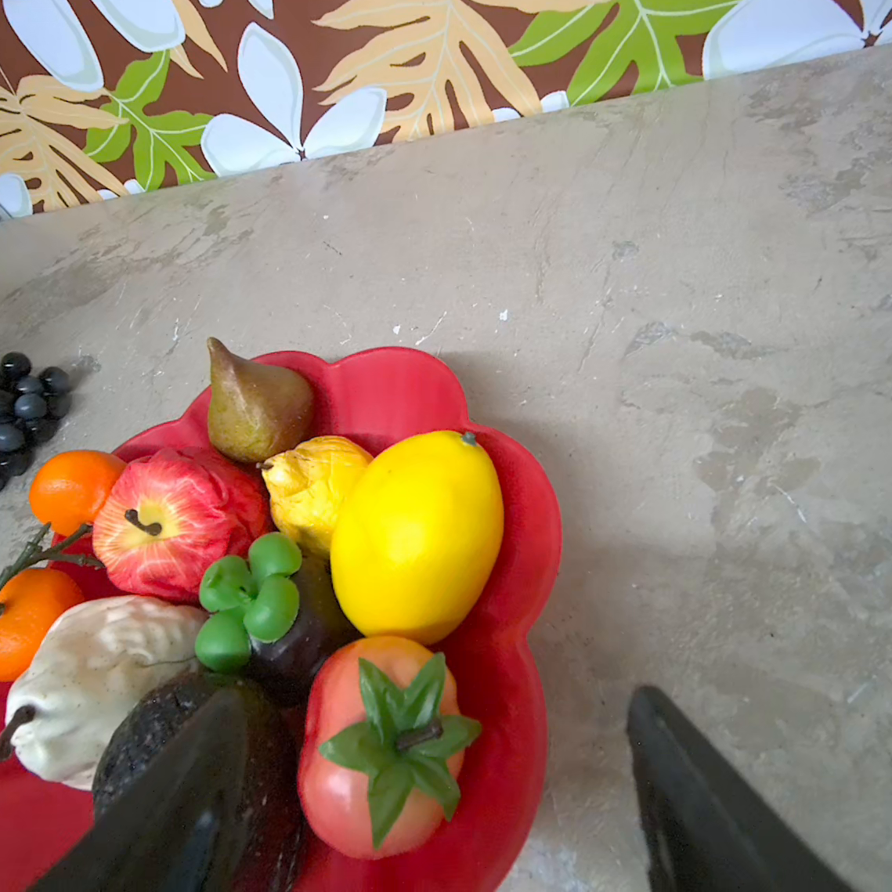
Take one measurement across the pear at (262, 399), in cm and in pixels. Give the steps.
Physical size ≈ 4.9 cm
Opposite edges: (210, 400), (315, 399)
Apparent size = √((315 − 210)² + (400 − 399)²) = 105 px
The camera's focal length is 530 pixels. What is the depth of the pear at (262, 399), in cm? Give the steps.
Distance = focal length × physical size / apparent size = 530 × 4.9 / 105 = 24.7 cm
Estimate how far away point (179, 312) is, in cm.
43.8
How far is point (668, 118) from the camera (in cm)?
39.7
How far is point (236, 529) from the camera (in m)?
0.228
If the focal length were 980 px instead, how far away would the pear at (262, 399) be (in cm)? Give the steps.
Distance = focal length × physical size / apparent size = 980 × 4.9 / 105 = 45.7 cm
